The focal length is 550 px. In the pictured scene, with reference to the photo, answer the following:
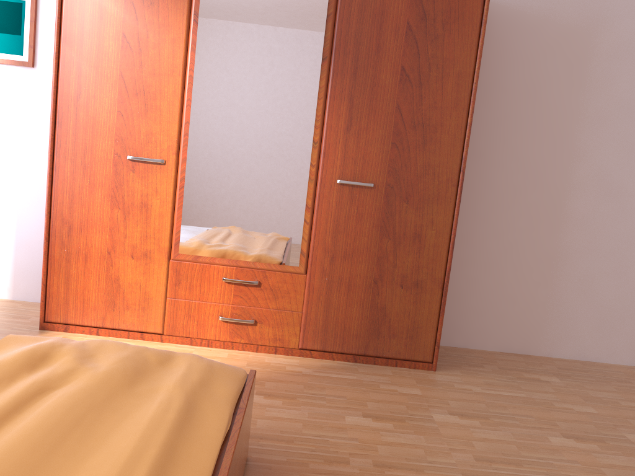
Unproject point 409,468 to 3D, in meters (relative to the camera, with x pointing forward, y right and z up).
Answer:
(1.83, 0.31, -0.77)

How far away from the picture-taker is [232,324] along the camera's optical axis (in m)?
2.78

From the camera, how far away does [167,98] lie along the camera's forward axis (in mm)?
2628

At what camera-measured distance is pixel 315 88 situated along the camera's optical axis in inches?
103

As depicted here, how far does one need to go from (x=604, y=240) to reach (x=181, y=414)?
2781 mm

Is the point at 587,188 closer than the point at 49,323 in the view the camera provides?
No

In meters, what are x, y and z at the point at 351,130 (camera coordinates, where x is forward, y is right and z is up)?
(2.66, 0.16, 0.52)

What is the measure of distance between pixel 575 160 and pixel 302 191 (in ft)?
5.36

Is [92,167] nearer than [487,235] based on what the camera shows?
Yes

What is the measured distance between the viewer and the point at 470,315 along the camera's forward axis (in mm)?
3252

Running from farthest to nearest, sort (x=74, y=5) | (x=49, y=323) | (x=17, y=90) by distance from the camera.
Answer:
(x=17, y=90) → (x=49, y=323) → (x=74, y=5)

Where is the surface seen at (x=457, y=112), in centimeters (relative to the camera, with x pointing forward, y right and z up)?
(265, 67, 61)

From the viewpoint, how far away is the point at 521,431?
2.22m

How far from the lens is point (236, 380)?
5.31ft

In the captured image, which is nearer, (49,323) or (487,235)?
(49,323)

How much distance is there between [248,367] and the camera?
2576 millimetres

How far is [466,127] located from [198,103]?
1.30 meters

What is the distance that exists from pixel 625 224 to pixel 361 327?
171cm

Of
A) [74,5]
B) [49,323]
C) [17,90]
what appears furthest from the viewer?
[17,90]

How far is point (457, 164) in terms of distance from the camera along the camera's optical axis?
2684 millimetres

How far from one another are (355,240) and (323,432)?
1.01 meters

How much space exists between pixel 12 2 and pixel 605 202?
3503 millimetres

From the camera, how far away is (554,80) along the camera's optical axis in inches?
122
